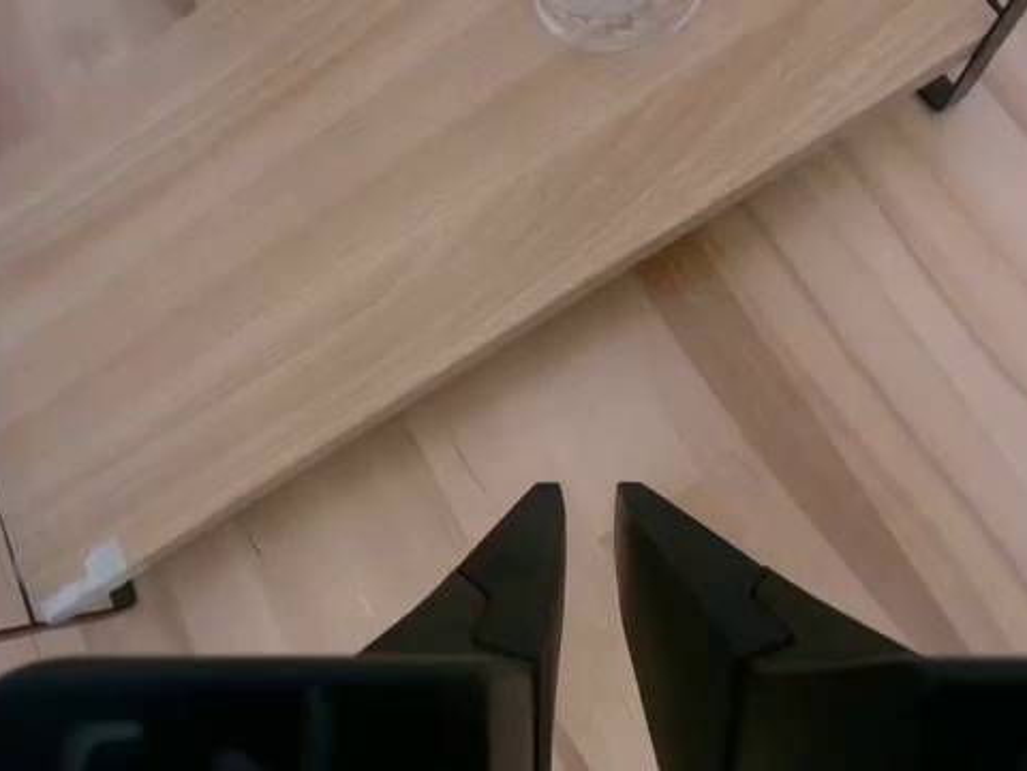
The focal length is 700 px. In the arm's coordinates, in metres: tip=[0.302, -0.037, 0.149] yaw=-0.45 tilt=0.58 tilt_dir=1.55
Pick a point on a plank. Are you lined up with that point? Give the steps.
Plank: at (230, 268)
Spot straight below the gripper: (674, 507)
Offset right in the image ≈ -0.166 m
Offset up in the image ≈ 0.092 m
Image right, in the arm's axes = (cos(yaw), sin(yaw)) = (cos(-0.45), sin(-0.45)) = (0.900, -0.435)
Image up, in the arm's axes = (-sin(yaw), cos(yaw)) = (0.435, 0.900)
Move = offset right · image right + offset up · image up = -0.166 · (0.900, -0.435) + 0.092 · (0.435, 0.900) = (-0.109, 0.155) m
Target = tip + move = (0.302, -0.037) + (-0.109, 0.155) = (0.193, 0.118) m
Length of the move = √((-0.109)² + 0.155²) = 0.189 m
Lined up (within 0.02 m)? 0.189 ≥ 0.02, so no
